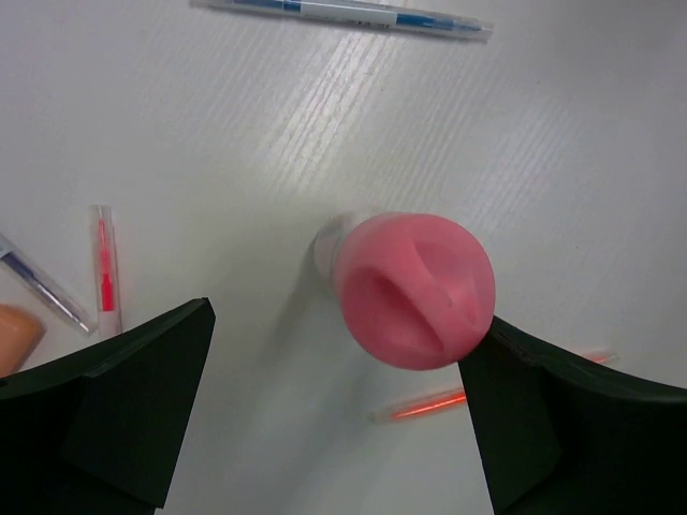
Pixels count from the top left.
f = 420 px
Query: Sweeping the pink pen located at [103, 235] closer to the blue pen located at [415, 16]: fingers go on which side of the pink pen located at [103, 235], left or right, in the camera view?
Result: Left
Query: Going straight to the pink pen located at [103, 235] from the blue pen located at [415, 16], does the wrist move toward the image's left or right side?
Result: Left
